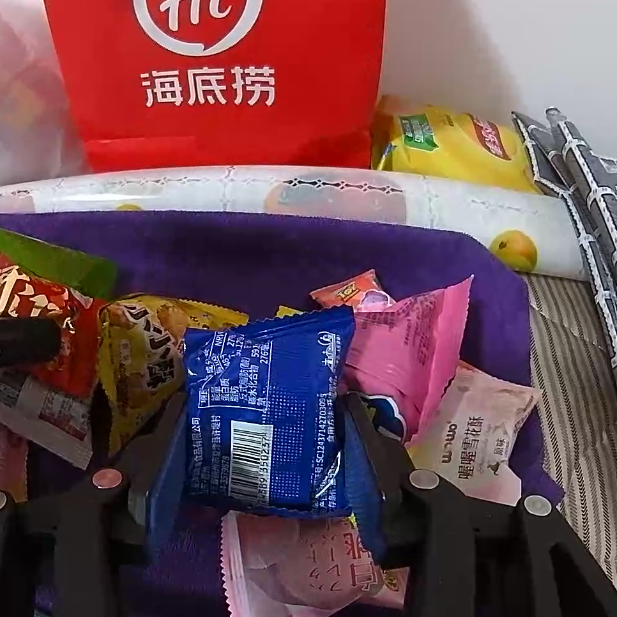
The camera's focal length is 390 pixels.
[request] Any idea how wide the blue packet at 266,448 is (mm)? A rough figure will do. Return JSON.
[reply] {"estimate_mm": 41}
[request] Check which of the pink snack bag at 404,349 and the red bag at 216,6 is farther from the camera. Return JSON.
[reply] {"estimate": "red bag"}
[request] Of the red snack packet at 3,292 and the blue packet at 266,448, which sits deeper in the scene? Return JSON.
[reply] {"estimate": "red snack packet"}
